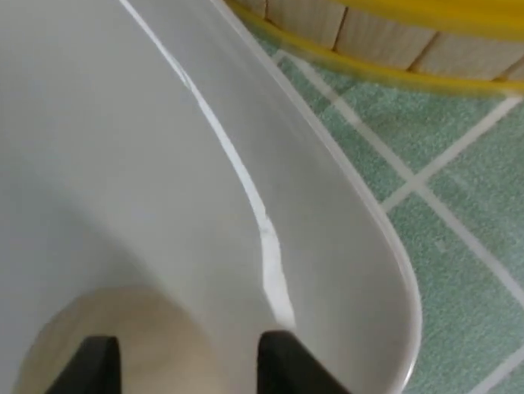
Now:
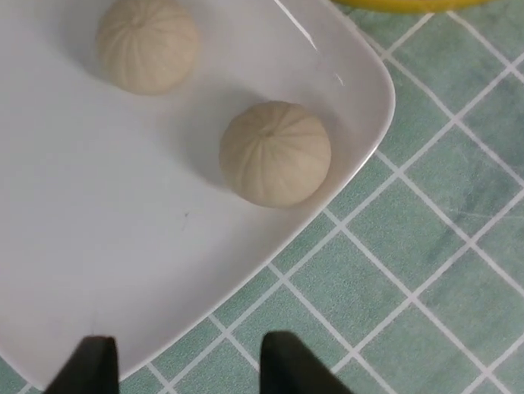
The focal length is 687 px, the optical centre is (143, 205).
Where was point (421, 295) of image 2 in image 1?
out of view
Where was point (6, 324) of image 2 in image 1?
out of view
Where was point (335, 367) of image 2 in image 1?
out of view
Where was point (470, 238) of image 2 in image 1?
out of view
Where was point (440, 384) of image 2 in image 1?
out of view
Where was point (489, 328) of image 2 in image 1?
out of view
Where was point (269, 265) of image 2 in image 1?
out of view
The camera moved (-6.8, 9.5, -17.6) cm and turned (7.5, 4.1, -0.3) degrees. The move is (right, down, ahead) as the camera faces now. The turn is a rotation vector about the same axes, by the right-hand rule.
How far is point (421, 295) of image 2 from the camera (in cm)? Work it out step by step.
Match in image 1: out of view, so can't triangulate
Depth ≈ 33.2 cm
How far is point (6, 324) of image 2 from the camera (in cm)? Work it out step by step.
Match in image 1: out of view, so can't triangulate
Depth ≈ 35.2 cm
